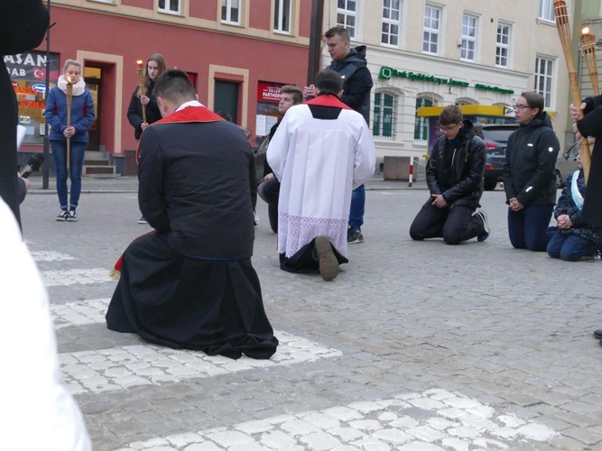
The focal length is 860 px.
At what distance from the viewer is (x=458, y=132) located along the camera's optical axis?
33.8 ft

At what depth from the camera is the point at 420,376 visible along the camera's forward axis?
4.40 metres

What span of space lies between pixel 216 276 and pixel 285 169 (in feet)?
9.86

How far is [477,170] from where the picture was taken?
10.2 metres

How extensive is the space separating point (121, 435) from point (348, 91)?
676 cm

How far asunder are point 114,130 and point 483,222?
667 inches

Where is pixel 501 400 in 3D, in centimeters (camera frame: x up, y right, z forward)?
(-82, 94, 402)

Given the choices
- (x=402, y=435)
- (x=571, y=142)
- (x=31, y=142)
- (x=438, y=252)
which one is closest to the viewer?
(x=402, y=435)

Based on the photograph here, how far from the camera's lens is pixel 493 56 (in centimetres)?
3881

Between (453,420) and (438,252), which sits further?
(438,252)

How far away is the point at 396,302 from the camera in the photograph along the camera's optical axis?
648 cm

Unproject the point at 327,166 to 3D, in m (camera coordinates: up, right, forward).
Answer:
(0.53, 0.23, 7.64)

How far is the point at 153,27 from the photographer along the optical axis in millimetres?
26407

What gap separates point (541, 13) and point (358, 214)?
34.3m

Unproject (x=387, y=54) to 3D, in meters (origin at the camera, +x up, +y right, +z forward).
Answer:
(6.74, 3.41, 33.86)

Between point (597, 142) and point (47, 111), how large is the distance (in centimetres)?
818

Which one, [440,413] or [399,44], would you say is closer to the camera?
[440,413]

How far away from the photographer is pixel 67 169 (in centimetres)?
1139

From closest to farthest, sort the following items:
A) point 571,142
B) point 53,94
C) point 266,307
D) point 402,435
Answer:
point 402,435
point 266,307
point 53,94
point 571,142

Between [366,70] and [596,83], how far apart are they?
4.11 metres

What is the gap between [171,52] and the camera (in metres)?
26.9

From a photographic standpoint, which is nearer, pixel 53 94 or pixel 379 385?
pixel 379 385

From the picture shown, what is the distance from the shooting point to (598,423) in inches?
147
